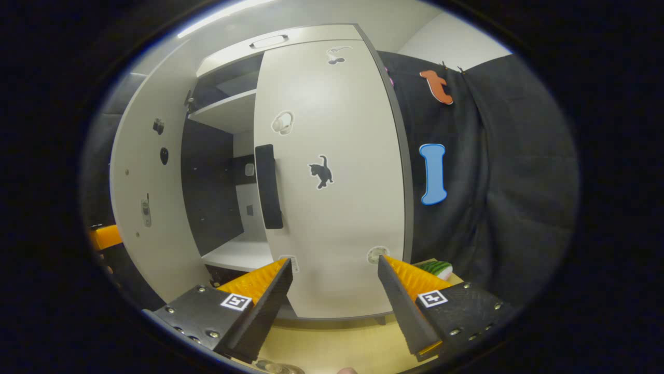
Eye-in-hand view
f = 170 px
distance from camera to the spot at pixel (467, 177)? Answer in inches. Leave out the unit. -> 23
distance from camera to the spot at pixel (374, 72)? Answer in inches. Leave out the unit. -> 9
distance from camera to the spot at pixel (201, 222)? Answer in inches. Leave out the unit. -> 13
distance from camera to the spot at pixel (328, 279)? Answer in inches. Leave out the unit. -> 11
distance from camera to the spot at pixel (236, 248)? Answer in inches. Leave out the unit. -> 15
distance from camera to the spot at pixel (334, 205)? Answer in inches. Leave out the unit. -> 10
